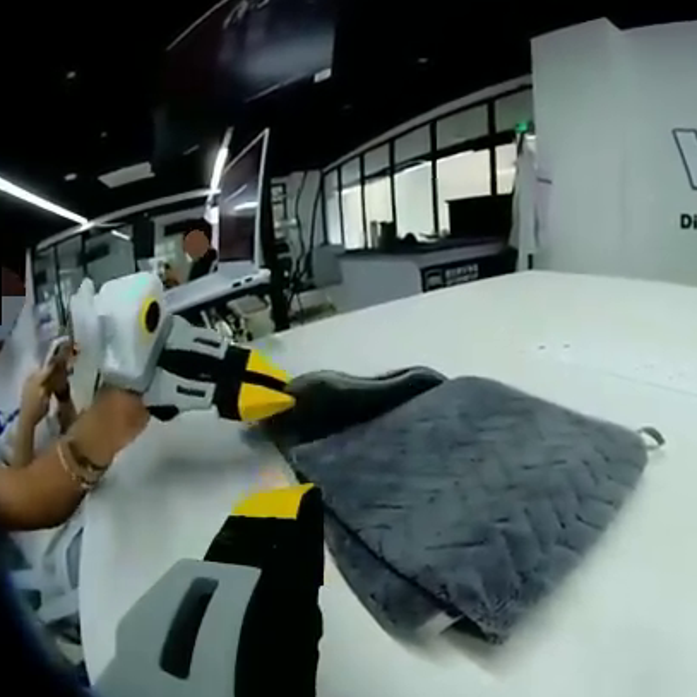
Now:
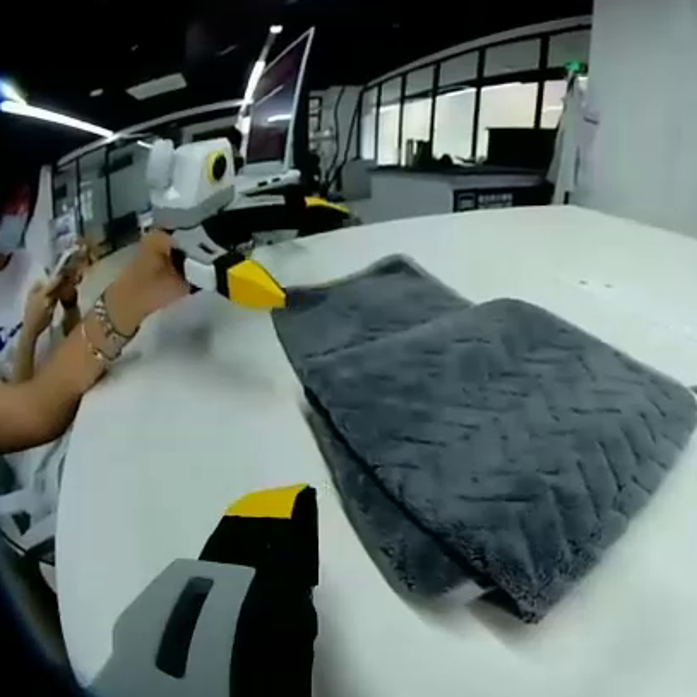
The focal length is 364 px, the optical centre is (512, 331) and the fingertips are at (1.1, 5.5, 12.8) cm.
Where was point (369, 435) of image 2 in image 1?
[350, 506]
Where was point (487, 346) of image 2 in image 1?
[446, 422]
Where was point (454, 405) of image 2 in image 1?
[420, 474]
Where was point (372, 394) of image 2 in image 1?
[352, 472]
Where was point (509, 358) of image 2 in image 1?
[465, 430]
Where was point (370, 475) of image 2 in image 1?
[355, 537]
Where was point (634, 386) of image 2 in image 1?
[580, 438]
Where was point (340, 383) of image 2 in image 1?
[325, 466]
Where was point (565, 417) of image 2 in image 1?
[515, 473]
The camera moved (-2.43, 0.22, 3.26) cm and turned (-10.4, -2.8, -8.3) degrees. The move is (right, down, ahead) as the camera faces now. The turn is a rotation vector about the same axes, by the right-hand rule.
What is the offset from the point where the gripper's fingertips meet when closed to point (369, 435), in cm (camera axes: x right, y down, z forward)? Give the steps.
Match in image 1: (350, 506)
Lens distortion: too large to triangulate
Estimated depth ≈ 15.3 cm
Right of the camera ≈ -6.6 cm
Down from the camera ≈ 4.8 cm
Offset = (right, down, depth) - fingertips = (-6.6, 4.8, 15.3) - (1.1, 5.5, 12.8) = (-7.7, -0.7, 2.5) cm
Between the fingers? no
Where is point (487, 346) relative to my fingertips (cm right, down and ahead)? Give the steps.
Match in image 1: (446, 422)
Lens distortion: too large to triangulate
Estimated depth ≈ 22.3 cm
Right of the camera = (x - centre x) * depth / focal length = (487 - 512) * 22.3 / 364 = -1.5 cm
Down from the camera = (y - centre y) * depth / focal length = (346 - 331) * 22.3 / 364 = 0.9 cm
Offset = (right, down, depth) - fingertips = (-1.5, 0.9, 22.3) - (1.1, 5.5, 12.8) = (-2.6, -4.6, 9.5) cm
Between the fingers? no
